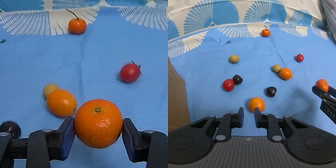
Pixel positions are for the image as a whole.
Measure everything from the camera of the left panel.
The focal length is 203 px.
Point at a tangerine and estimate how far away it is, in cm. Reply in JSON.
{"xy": [98, 133], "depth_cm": 12.4}
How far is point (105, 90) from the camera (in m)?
0.29
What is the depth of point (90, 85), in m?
0.30
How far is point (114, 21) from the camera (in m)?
0.47
